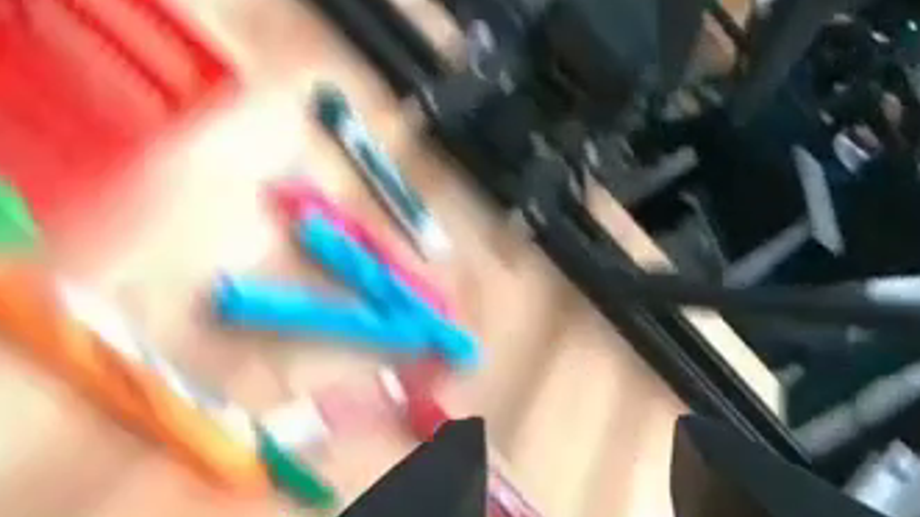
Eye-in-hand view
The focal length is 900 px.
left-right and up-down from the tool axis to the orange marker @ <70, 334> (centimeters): 16.7 left, 6.4 down
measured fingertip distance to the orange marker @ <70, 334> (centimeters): 26.9
